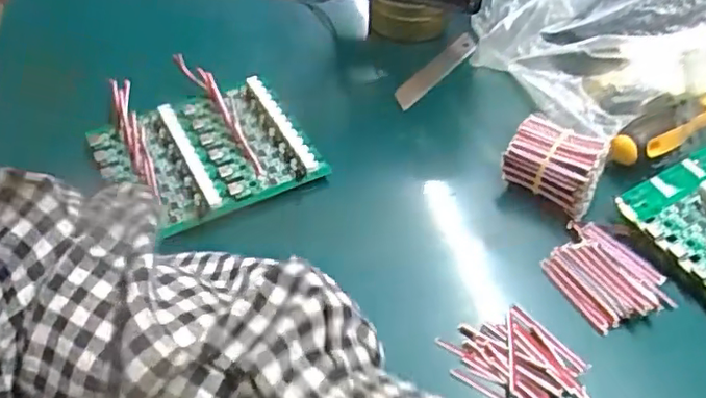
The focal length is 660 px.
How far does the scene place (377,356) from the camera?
0.840ft

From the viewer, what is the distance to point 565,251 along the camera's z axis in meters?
0.365

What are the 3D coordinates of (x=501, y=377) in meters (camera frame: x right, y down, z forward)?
(0.073, 0.088, 0.323)

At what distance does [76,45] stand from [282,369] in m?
0.539

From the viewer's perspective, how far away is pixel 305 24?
55.7 cm

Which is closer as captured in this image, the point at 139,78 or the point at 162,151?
the point at 162,151

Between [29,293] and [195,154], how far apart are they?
0.587ft

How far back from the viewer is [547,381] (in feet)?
1.049

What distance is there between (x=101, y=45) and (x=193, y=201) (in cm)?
32.6

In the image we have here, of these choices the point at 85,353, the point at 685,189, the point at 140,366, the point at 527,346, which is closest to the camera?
the point at 140,366

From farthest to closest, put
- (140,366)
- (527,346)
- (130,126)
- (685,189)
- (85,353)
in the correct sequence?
(130,126), (685,189), (527,346), (85,353), (140,366)

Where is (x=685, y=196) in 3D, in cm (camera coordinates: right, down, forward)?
(19.3, -0.2, 37.9)

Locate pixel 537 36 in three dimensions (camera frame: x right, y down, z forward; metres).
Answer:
(0.131, -0.115, 0.464)

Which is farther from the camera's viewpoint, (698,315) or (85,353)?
(698,315)

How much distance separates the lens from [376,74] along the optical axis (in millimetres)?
552

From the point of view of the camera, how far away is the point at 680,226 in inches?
14.42

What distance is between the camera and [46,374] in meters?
0.250

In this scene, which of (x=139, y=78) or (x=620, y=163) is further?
(x=139, y=78)

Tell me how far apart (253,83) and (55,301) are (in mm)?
238

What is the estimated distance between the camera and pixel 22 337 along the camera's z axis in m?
0.252

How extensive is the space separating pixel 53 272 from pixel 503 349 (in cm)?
21.3

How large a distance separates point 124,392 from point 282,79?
0.432 meters

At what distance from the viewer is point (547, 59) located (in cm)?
45.2
